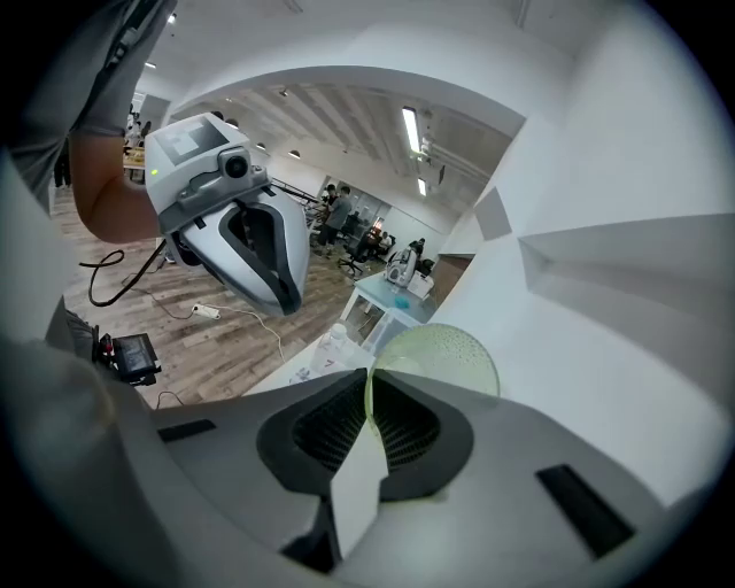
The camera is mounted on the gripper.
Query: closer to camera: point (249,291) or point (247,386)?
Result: point (249,291)
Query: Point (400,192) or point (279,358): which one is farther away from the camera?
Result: point (400,192)
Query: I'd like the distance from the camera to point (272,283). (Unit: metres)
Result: 0.10 m
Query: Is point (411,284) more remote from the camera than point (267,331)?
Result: yes
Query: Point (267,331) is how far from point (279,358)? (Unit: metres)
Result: 0.31 m
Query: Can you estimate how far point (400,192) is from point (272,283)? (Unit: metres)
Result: 5.28 m
